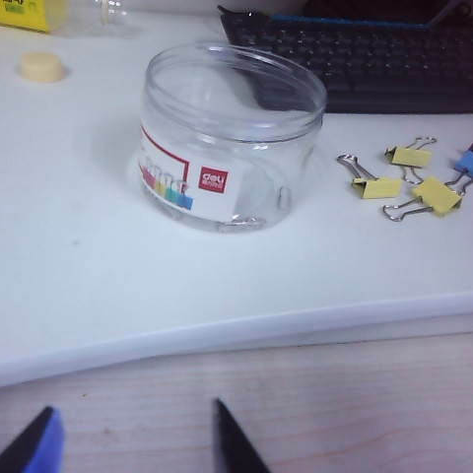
Which way should the end effector shift to line up with the box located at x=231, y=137, left or right? Use a full sentence.
Answer: With the gripper as reference, the box sits to the right.
Is the yellow cap located on the left relative to the gripper in this image? Return a boolean.
Answer: true
In the camera on the hand, the box is how much up or down from the gripper center line, in mm? Use a full sentence.
Answer: For the arm to point straight at the box, its up/down shift in the gripper's own frame is 18 mm up.
How far ahead along the tool axis is the yellow cap from the TCP, in mm? Use a full sentence.
Answer: The remaining forward travel before the fingers are even with the yellow cap is 310 mm.
After going 200 mm forward, am I still short of the box? Return a boolean.
Answer: false
